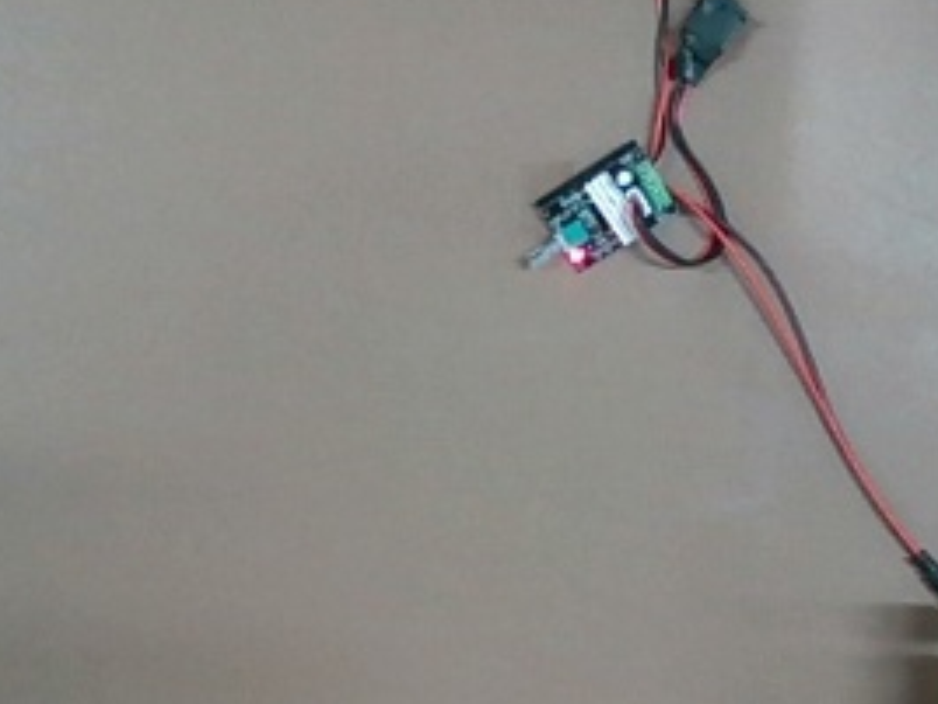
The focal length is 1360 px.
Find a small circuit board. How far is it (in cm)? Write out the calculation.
Pixel: (614, 197)
Endpoints: (530, 257), (656, 176)
Size in pixels = sqrt((656 - 530)^2 + (257 - 176)^2) = 150 px
Real size ≈ 6.2 cm
Distance = focal length * real size / size in pixels = 1360 * 6.2 / 150 = 56.2 cm
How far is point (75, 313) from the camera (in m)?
0.572
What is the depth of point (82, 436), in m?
0.576
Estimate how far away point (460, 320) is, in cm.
57.5
